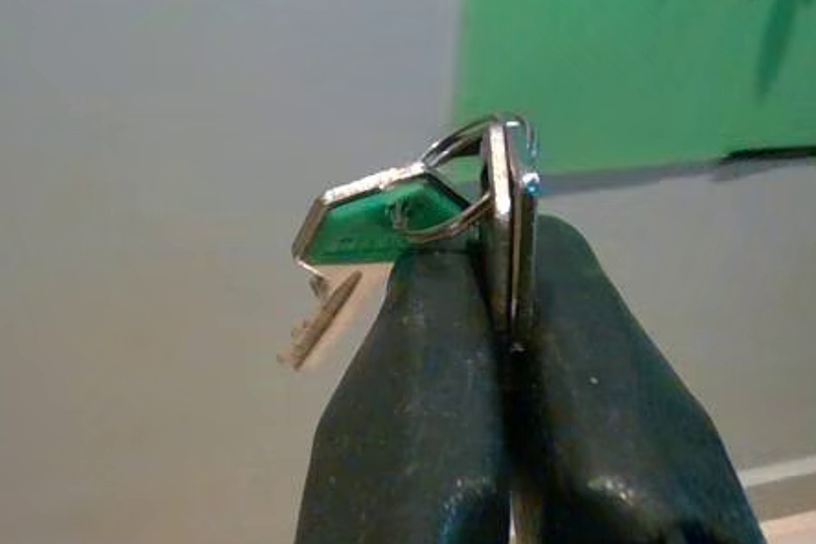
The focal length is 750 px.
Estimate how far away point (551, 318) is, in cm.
7.1
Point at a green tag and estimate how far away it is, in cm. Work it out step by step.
Location: (356, 235)
Edge pixels: (304, 253), (461, 199)
Apparent size = √((461 - 304)² + (253 - 199)²) = 166 px
Physical size ≈ 2.1 cm
Distance = focal length · physical size / apparent size = 750 · 2.1 / 166 = 9.5 cm
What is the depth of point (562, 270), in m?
0.08
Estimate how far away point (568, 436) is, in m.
0.06
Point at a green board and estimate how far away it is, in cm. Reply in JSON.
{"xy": [769, 15], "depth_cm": 44.9}
